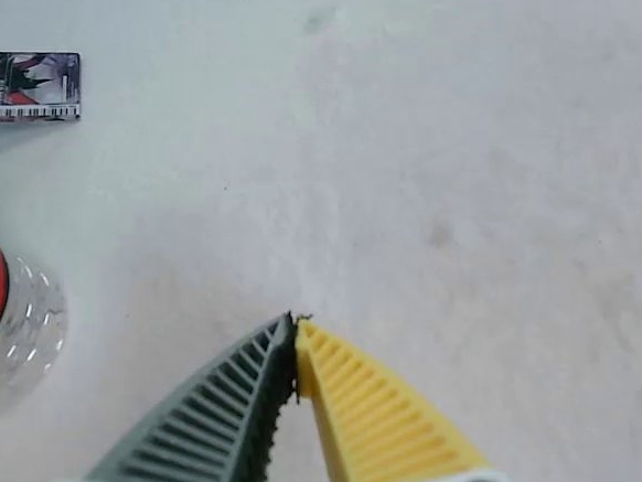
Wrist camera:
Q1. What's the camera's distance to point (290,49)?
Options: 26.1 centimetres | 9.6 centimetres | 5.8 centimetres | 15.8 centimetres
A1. 26.1 centimetres

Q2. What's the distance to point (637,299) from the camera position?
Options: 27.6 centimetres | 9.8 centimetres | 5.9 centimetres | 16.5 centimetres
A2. 16.5 centimetres

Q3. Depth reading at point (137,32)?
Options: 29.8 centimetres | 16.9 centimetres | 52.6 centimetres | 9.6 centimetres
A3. 29.8 centimetres

